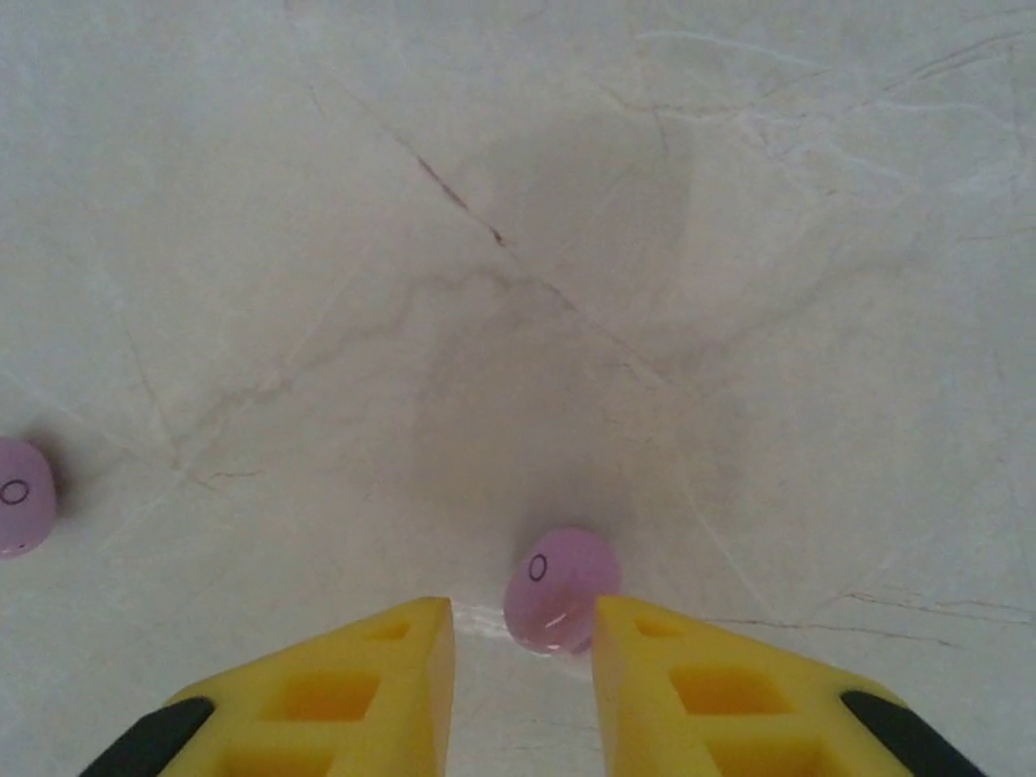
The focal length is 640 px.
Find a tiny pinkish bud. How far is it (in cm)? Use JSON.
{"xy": [560, 588], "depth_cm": 9.9}
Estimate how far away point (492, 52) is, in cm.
8.8
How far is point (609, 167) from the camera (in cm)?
9.0
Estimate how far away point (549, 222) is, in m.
0.094
